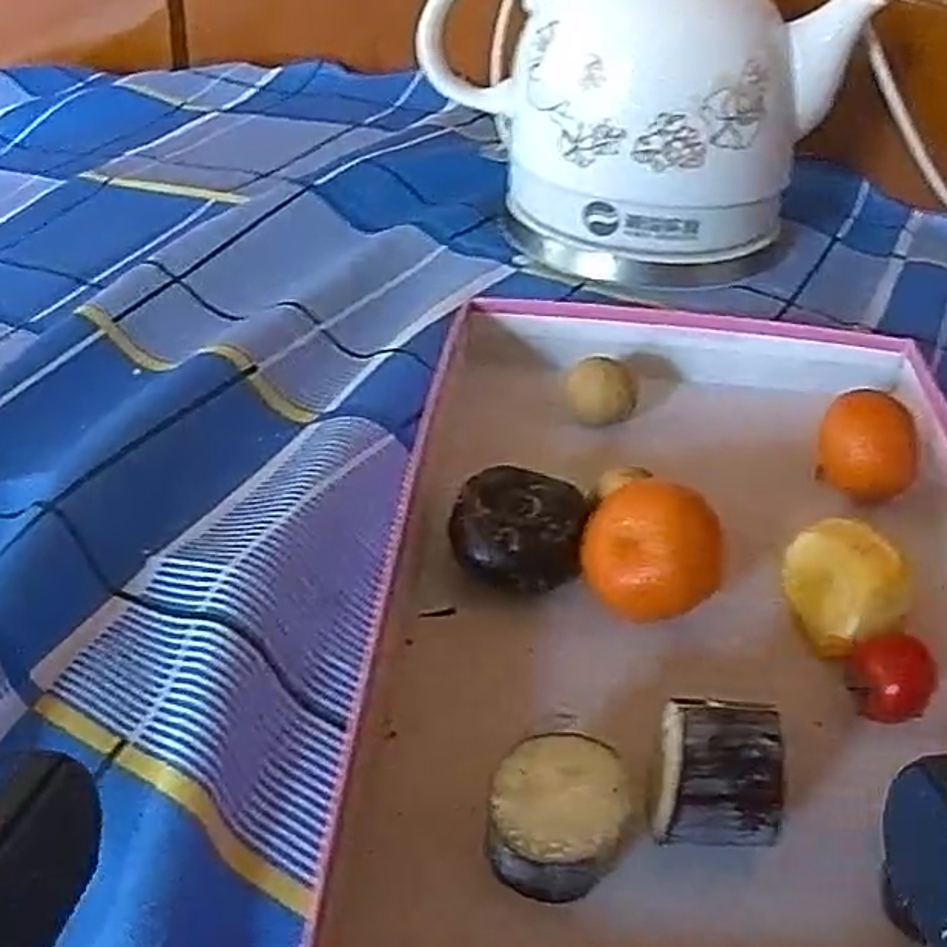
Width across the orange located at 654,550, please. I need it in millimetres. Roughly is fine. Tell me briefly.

Around 41 mm, I'd say.

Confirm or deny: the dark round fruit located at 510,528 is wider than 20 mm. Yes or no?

Yes.

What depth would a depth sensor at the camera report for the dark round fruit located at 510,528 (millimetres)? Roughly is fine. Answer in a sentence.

I'd estimate 276 mm.

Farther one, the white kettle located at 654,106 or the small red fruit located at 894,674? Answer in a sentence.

I think the white kettle.

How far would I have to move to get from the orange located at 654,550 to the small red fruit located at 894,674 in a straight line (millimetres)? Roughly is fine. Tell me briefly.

About 76 mm, straight-line.

